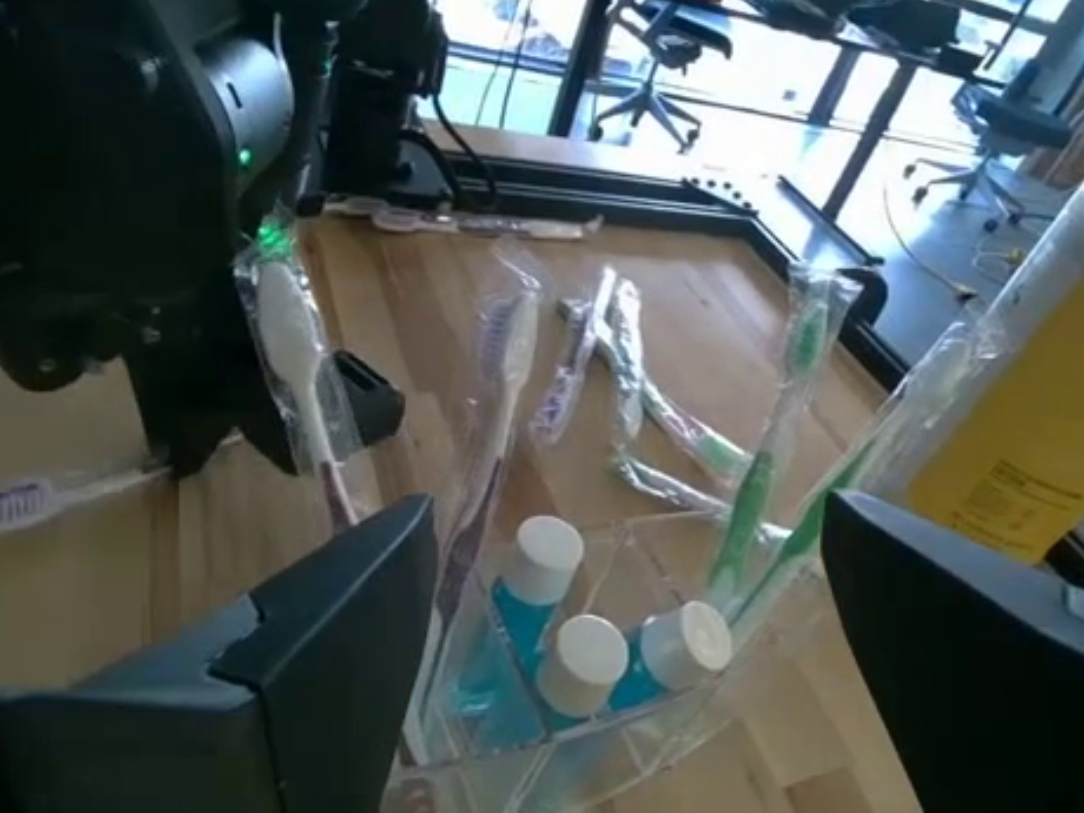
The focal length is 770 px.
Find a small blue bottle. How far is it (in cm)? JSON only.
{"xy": [679, 644], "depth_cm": 23.8}
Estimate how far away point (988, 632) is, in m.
0.071
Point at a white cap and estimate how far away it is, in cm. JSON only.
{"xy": [585, 663], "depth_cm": 21.7}
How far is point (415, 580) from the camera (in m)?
0.093
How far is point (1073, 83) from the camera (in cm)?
393.8
